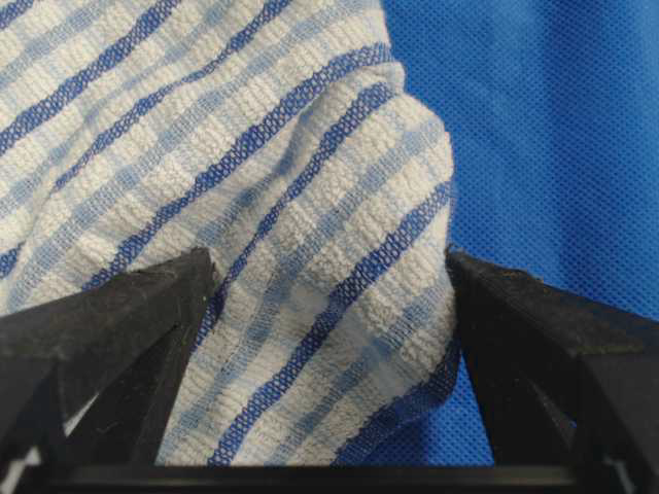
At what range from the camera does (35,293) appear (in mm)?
162

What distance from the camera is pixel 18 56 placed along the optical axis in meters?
0.173

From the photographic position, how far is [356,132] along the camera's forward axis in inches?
5.73

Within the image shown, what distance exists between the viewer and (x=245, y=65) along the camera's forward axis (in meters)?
0.161

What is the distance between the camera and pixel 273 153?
0.520ft

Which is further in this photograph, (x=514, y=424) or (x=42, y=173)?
(x=42, y=173)

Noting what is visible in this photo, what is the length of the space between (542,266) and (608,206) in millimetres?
25

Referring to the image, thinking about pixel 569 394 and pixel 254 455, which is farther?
pixel 254 455

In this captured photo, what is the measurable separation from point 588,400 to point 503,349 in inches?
1.31

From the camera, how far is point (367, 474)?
8.6 centimetres

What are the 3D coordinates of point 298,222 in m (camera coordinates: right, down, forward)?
(-0.005, -0.004, 0.148)

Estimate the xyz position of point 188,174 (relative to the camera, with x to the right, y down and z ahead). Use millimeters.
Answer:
(-31, -16, 159)

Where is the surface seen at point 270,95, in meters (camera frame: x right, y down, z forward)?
(-0.011, -0.035, 0.157)

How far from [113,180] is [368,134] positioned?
6.4cm

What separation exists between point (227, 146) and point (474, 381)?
79 millimetres

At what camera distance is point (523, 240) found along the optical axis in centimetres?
18.4

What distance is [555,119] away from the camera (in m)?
0.190

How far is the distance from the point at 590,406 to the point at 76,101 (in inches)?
5.70

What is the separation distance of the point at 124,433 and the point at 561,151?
0.139m

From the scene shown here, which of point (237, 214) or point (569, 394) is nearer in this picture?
point (569, 394)

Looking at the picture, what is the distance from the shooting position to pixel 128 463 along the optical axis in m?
0.121
